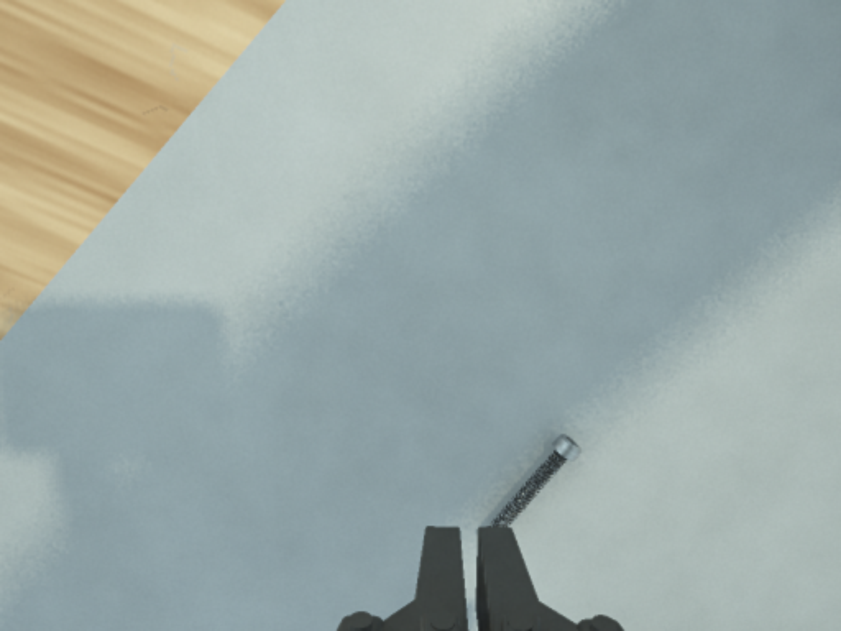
Getting the fingertips onto the bolt requires moving 2.1 centimeters to the right, 1.0 centimeters up and 2.8 centimeters forward.
The arm's lateral step to align the jaws with point [641, 148] is 4.5 centimeters to the right.
Distance from the fingertips to point [790, 79]: 14.7 centimeters.
In this image, point [243, 69] sits on the gripper's left.
Point [641, 148] lies ahead of the gripper tips, along the gripper axis, by 3.0 centimeters.
